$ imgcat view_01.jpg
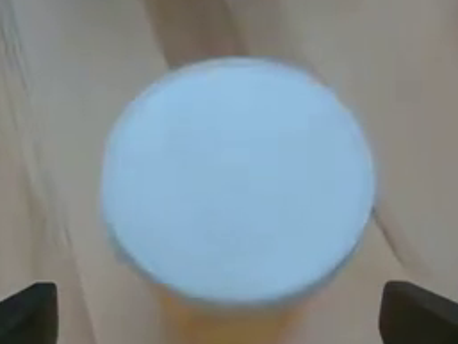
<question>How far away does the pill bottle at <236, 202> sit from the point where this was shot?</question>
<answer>Around 3.7 inches</answer>
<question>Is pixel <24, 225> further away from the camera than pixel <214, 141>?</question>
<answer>Yep</answer>
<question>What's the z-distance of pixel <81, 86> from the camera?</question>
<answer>Around 7.3 inches</answer>
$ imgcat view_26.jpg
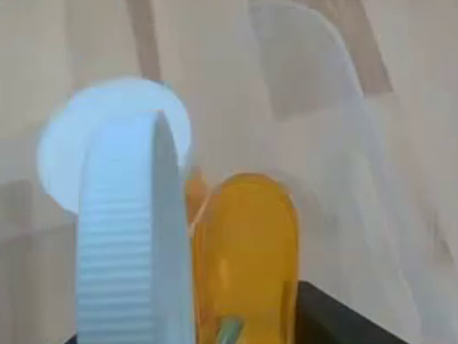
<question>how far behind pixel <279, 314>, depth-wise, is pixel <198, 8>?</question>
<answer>Around 7.2 inches</answer>
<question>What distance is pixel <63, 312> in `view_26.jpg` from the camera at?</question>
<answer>Around 8.4 inches</answer>
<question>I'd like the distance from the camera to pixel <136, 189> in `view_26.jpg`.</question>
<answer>Around 2.4 inches</answer>
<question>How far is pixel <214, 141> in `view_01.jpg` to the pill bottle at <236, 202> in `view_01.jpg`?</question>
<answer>Around 0.5 inches</answer>
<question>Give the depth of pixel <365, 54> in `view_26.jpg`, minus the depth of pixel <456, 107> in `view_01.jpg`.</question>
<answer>2.6 inches</answer>
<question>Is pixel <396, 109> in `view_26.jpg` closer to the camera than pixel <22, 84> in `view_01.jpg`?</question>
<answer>Nope</answer>
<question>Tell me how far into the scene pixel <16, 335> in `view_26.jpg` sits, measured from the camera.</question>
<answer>Around 8.3 inches</answer>
